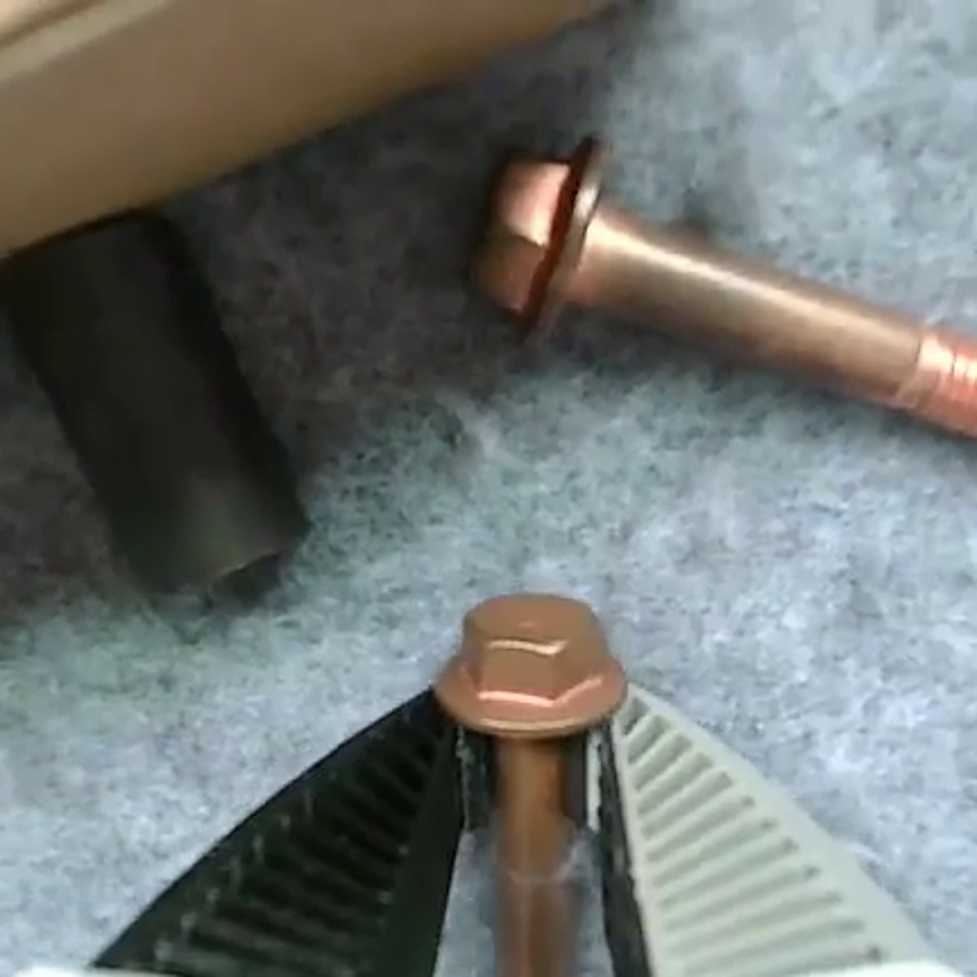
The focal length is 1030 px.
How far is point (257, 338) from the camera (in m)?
0.099
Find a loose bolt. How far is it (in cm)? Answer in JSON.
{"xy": [805, 318], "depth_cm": 9.5}
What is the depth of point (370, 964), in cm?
8.2
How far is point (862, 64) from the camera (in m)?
0.096
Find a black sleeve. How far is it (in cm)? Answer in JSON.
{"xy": [148, 431], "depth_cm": 8.7}
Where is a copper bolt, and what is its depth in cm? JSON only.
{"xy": [531, 678], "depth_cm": 10.4}
